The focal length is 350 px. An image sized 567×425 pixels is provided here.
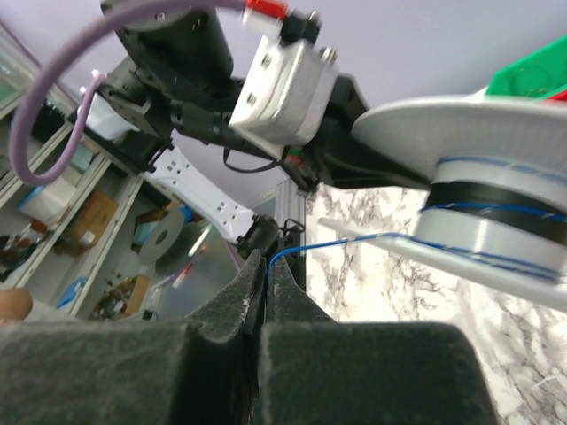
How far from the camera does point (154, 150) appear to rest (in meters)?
0.53

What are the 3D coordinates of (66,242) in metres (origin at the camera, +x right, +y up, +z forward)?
(-1.504, -0.185, 2.348)

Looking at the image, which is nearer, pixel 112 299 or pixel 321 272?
pixel 321 272

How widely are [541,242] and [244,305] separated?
167mm

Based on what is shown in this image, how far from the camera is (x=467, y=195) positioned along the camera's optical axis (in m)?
0.20

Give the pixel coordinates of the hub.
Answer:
(496, 232)

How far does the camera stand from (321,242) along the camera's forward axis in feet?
2.33

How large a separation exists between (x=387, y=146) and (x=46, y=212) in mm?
2572

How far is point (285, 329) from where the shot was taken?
0.03 metres

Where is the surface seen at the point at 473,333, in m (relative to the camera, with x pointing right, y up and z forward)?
(0.234, -0.148, 0.430)

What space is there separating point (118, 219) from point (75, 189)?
1.101 ft

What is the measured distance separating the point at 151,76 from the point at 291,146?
0.446 feet

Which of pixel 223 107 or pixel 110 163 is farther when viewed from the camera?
pixel 110 163

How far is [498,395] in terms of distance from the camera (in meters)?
0.38

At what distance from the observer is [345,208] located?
726 mm

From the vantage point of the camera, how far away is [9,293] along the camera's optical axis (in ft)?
3.12

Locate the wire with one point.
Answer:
(337, 243)

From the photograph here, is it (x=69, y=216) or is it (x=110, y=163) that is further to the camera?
(x=110, y=163)

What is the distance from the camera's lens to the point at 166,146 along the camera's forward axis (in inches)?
21.38
